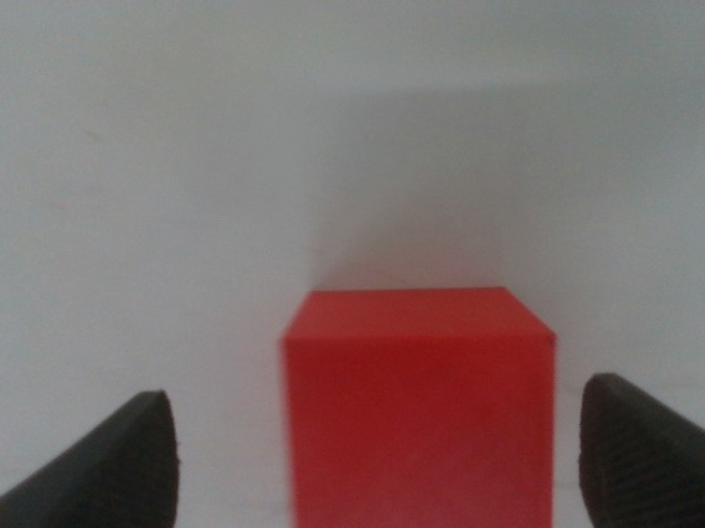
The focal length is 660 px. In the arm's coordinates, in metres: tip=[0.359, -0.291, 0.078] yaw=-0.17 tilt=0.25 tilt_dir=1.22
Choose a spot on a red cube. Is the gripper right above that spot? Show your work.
Red cube: pixel (419, 365)
Where the gripper would land: (385, 426)
Error right in the picture ~ 0.007 m
Error up in the picture ~ 0.011 m
Picture right, in the arm's axes = (cos(yaw), sin(yaw)) = (cos(-0.17), sin(-0.17)) = (0.986, -0.169)
Picture up, in the arm's axes = (-sin(yaw), cos(yaw)) = (0.169, 0.986)
Move = error right * picture right + error up * picture up = 0.007 * (0.986, -0.169) + 0.011 * (0.169, 0.986) = (0.009, 0.010) m
Goal = tip + move = (0.359, -0.291) + (0.009, 0.010) = (0.368, -0.281) m
Distance to move = sqrt(0.009**2 + 0.010**2) = 0.013 m
Lined up (within 0.02 m)? 0.013 < 0.02, so yes
